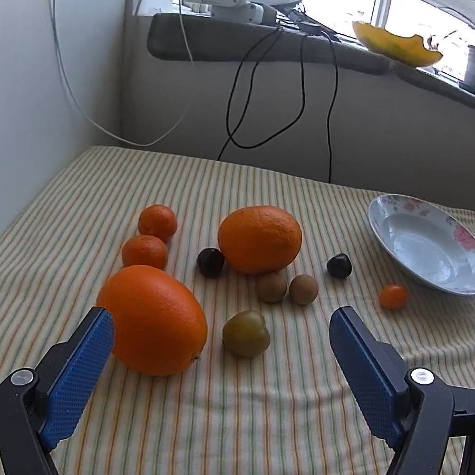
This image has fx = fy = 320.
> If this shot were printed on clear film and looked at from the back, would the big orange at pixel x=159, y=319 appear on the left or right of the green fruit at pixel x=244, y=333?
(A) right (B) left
(A)
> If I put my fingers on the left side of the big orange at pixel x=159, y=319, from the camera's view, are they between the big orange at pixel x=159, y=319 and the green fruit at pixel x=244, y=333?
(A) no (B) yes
(A)
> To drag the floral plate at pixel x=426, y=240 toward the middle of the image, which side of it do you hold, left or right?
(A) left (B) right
(A)
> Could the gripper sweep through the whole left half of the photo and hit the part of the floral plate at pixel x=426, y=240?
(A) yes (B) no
(B)
